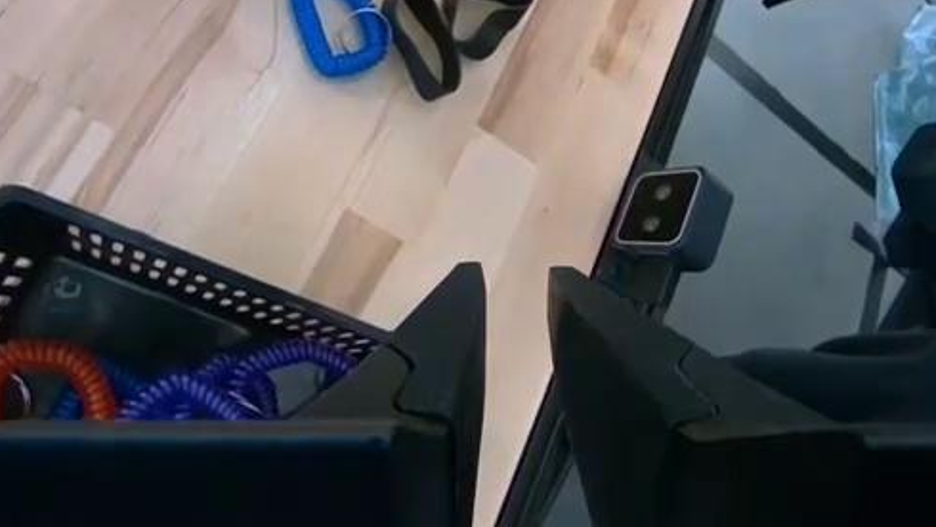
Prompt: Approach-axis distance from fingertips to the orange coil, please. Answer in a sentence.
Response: Depth-wise, along the approach, the orange coil lies in front of the fingers by 0.078 m.

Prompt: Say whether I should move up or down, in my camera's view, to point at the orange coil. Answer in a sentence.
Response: In the camera picture, the vertical way to aim at the orange coil is down.

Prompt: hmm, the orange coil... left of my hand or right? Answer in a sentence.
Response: To reach the orange coil, the hand has to go left.

